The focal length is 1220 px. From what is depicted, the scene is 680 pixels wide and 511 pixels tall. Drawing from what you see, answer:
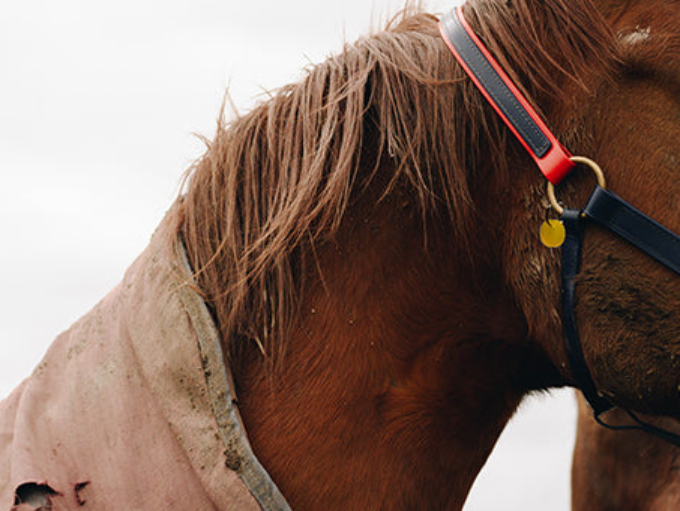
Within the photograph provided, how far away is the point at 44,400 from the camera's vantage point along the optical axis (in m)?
2.21

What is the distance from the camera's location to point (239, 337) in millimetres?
2138

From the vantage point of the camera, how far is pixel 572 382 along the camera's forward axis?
84.3 inches

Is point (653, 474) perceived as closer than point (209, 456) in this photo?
No

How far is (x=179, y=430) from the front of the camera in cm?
202

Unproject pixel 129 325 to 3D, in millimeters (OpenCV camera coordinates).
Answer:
(-368, 121, 2163)

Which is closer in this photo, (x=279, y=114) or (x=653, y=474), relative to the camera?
(x=279, y=114)

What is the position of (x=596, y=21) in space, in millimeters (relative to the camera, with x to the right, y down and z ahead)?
(455, -414, 2143)

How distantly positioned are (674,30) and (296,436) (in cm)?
97

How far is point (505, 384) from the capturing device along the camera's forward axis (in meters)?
2.21

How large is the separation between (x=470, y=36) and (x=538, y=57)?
0.13 meters

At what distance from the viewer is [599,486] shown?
3346 mm

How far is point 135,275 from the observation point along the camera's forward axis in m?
2.27

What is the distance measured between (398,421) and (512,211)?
41 cm

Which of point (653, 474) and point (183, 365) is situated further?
point (653, 474)

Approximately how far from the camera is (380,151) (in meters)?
2.17

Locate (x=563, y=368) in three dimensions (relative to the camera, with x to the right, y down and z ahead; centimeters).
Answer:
(38, 19, 211)

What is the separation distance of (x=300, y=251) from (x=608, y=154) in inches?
22.0

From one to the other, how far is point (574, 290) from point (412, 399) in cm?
33

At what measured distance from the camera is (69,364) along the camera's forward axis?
2.23m

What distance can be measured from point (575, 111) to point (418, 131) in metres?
0.28
